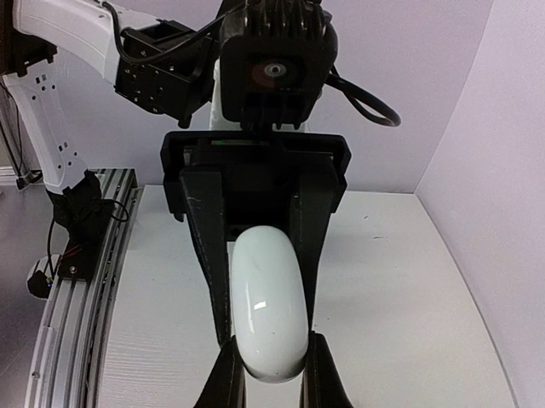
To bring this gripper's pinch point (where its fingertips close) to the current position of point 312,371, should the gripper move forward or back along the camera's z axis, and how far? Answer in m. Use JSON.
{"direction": "back", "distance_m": 0.021}

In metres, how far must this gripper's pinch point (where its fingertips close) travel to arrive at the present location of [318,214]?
0.07

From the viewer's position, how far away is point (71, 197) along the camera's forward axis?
384 millimetres

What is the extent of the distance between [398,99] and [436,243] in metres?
0.35

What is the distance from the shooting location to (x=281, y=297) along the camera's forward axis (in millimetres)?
83

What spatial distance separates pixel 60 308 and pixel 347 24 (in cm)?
70.4

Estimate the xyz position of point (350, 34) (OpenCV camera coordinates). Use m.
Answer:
(0.156, -0.318, 0.468)

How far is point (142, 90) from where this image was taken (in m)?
0.22

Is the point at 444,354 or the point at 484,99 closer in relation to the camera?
the point at 444,354

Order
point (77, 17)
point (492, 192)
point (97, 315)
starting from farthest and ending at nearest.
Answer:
point (492, 192) → point (97, 315) → point (77, 17)

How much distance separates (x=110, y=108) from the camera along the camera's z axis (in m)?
0.52

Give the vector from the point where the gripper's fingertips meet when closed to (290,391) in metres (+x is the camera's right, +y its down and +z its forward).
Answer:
(0.035, 0.216, 0.267)

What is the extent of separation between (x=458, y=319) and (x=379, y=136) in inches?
17.30

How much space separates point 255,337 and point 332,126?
0.59 meters

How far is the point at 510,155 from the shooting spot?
0.44m

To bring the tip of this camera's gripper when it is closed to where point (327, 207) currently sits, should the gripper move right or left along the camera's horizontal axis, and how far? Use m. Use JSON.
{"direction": "right", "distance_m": 0.030}

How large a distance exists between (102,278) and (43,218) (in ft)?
0.75

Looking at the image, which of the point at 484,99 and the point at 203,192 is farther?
the point at 484,99

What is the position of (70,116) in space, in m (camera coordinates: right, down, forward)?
(-0.424, -0.191, 0.515)

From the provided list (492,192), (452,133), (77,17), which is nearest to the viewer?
(77,17)

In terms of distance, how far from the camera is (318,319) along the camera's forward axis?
0.45m

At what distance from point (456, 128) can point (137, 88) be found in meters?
0.69

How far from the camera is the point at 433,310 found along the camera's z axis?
0.48m

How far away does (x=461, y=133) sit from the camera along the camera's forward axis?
577 millimetres

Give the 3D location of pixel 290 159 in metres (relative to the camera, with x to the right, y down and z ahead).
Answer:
(0.013, -0.024, 0.156)

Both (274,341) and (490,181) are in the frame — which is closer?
(274,341)

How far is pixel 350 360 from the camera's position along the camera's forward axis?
0.40 m
